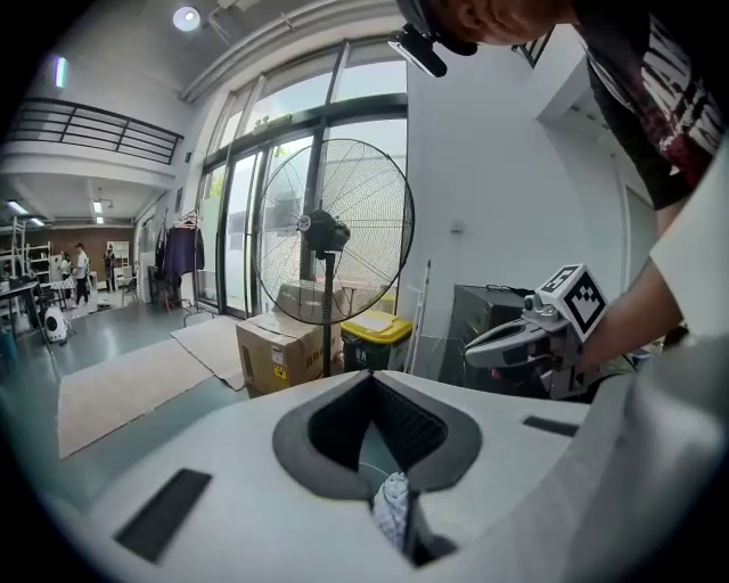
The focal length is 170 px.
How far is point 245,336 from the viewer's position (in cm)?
91.4

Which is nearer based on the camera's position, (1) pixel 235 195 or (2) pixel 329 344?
(2) pixel 329 344

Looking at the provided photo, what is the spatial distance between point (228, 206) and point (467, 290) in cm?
293.6

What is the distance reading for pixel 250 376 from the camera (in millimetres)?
974

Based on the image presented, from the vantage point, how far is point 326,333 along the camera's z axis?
30.82 inches

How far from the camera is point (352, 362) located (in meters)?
1.059

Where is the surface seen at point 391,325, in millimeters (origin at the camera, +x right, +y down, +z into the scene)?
(157, 229, 1025)

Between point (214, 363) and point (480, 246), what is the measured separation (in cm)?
224.2

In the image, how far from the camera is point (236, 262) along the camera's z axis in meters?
1.986

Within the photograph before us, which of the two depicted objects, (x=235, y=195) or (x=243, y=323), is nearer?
(x=243, y=323)

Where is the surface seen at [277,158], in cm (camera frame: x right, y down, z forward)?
(-108.0, -158.2, 168.7)

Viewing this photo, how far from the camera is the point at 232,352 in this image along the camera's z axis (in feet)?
4.299

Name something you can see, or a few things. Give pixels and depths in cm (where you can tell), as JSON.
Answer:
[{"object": "cloth", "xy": [390, 509]}, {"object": "standing fan", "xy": [332, 232], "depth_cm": 67.1}]

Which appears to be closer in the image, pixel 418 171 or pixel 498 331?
pixel 498 331

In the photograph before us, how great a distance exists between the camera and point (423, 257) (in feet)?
3.767

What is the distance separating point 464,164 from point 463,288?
0.949 m

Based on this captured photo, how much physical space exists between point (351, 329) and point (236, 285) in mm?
2008

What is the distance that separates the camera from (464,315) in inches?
26.55
